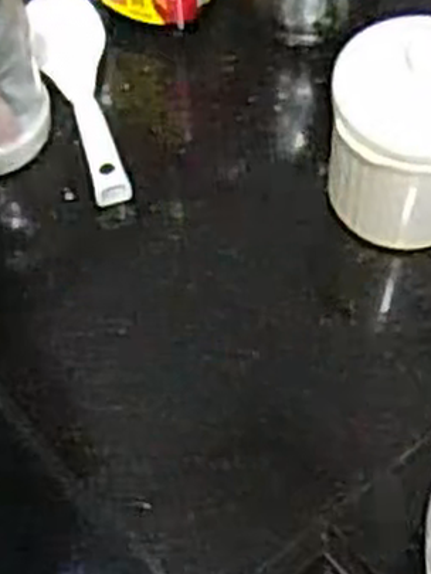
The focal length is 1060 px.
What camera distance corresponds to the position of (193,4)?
0.786 meters

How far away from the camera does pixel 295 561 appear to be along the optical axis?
1.952 ft

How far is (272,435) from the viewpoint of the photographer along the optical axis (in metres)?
0.643

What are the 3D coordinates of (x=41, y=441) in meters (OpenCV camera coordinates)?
(-0.105, 0.094, 0.631)

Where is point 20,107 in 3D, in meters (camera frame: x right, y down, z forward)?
(-0.135, -0.124, 0.733)

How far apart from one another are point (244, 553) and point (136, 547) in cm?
6.2

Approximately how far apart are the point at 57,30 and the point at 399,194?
10.94 inches

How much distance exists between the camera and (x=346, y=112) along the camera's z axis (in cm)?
64.2

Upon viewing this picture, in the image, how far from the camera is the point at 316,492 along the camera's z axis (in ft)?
2.008

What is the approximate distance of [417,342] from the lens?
0.691 meters

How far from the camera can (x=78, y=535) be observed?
1.978 ft

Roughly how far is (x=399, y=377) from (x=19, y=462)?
9.55 inches

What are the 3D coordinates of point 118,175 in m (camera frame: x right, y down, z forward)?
(-0.066, -0.076, 0.723)

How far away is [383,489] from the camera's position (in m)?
0.613

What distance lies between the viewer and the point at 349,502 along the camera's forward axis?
0.609m
